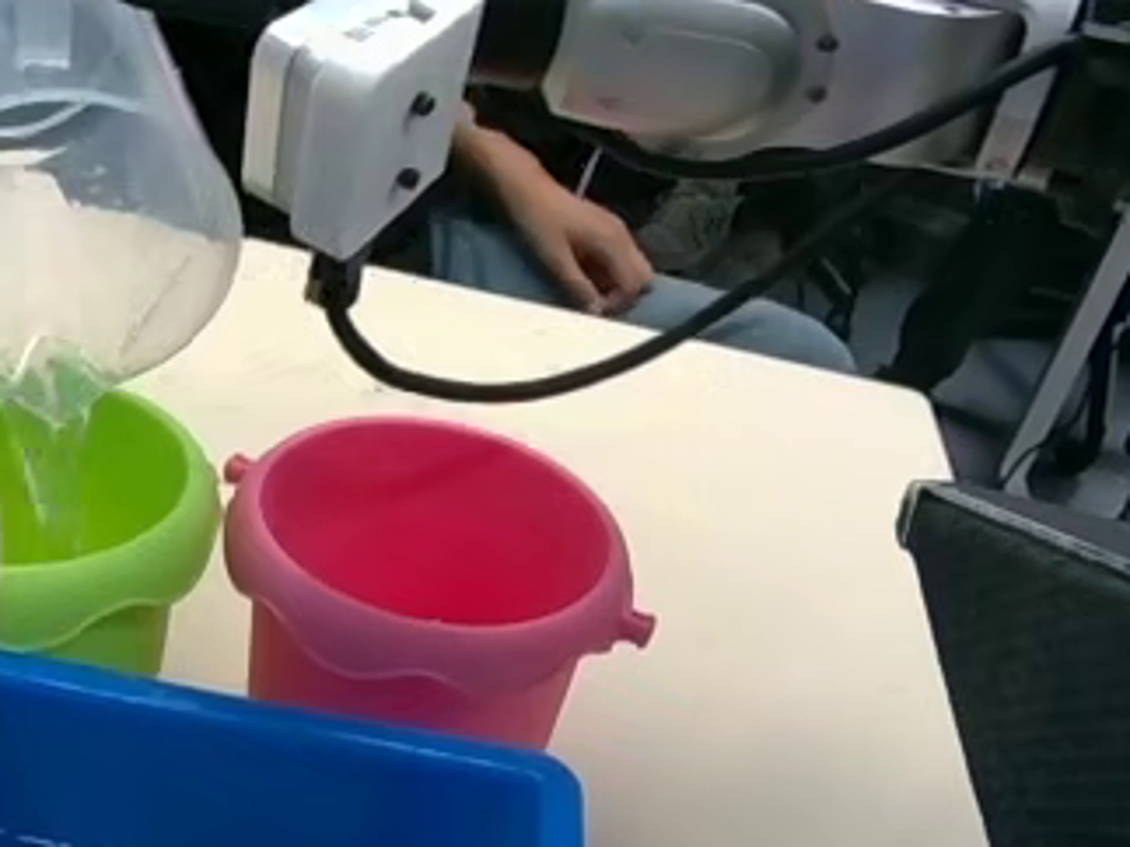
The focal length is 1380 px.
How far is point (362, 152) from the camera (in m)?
0.261
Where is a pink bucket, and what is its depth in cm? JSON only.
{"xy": [428, 568], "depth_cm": 41.3}
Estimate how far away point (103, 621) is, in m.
0.321
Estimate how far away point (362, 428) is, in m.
0.390
